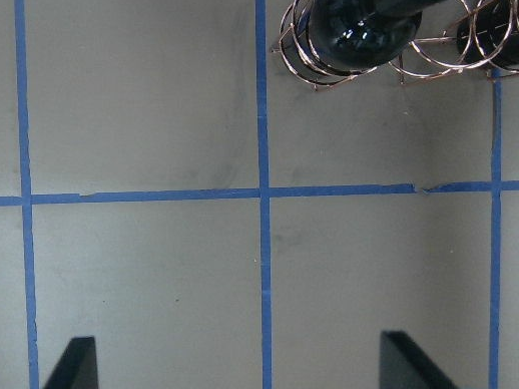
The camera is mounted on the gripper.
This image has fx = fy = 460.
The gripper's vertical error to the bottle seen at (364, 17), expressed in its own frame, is 14.2 centimetres up.
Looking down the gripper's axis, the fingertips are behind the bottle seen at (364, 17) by 13.8 centimetres.
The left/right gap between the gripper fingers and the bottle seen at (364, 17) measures 8.8 centimetres right.
